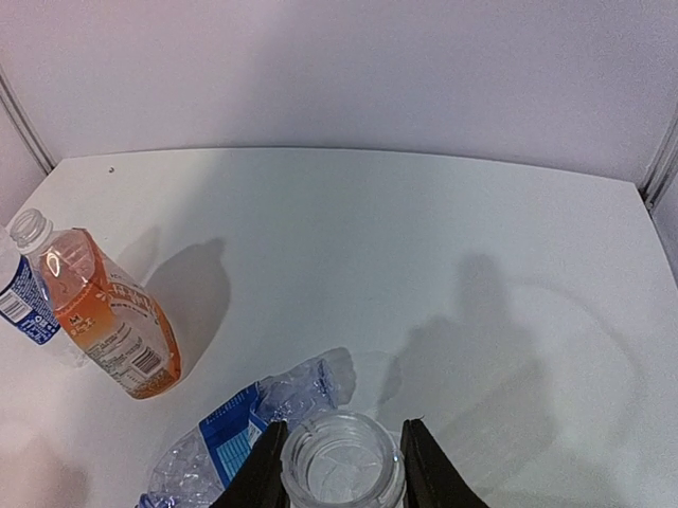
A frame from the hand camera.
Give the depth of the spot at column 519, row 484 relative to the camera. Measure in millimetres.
215 millimetres
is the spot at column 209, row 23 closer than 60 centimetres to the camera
yes
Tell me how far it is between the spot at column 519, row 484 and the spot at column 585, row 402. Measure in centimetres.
9.3 centimetres
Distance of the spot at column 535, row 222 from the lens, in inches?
14.9 inches
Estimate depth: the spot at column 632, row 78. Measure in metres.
0.306 metres
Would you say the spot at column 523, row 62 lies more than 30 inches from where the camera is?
no
